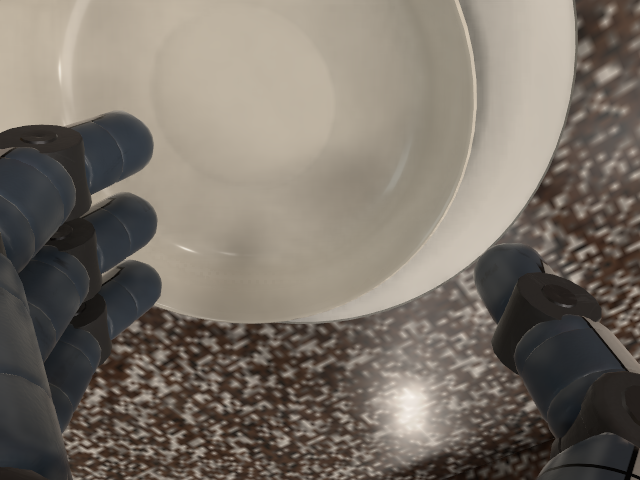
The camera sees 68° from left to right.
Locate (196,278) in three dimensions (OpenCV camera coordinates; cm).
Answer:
(-6.6, 2.1, 25.2)

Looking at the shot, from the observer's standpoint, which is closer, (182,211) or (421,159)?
(421,159)

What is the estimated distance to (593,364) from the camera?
0.307 ft

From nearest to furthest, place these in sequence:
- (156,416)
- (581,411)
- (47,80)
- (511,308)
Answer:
(581,411), (511,308), (47,80), (156,416)

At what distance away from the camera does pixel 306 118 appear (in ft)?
0.76

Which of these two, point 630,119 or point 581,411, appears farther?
point 630,119

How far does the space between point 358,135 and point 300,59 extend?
1.76 inches

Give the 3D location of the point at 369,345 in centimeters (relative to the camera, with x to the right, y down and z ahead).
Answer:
(3.4, 7.4, 32.9)

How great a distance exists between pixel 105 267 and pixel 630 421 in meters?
0.12

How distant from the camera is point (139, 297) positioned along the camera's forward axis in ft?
0.44

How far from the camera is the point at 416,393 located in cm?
35.4

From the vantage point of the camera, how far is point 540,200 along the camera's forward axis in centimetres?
26.5

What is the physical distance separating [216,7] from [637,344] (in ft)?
1.10

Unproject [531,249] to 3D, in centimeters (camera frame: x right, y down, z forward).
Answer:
(5.9, 0.3, 13.2)

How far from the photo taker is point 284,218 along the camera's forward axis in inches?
10.07

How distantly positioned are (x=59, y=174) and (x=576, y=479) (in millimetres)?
104

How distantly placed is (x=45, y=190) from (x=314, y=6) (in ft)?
0.51

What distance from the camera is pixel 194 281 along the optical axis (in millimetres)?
251

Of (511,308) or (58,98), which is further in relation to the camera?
(58,98)

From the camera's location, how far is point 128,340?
332mm

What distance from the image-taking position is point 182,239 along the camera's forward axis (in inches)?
10.11

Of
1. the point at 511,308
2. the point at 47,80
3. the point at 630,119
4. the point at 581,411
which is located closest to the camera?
the point at 581,411

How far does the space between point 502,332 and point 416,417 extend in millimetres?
278
